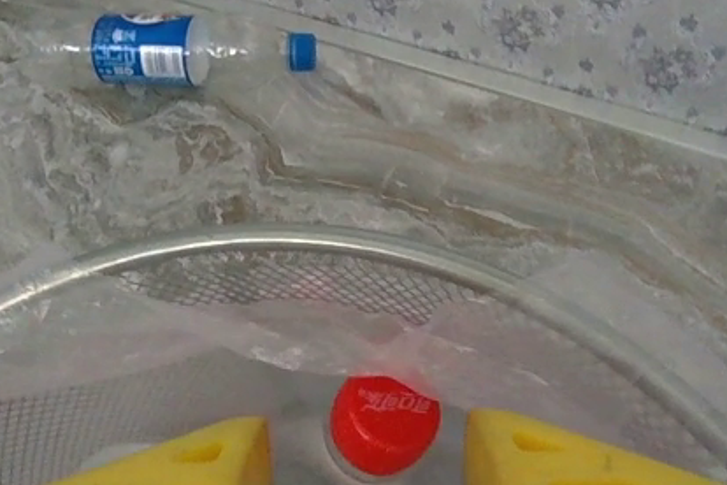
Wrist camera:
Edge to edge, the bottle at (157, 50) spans 5.6 centimetres.
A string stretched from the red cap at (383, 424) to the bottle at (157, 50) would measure 41.0 centimetres.
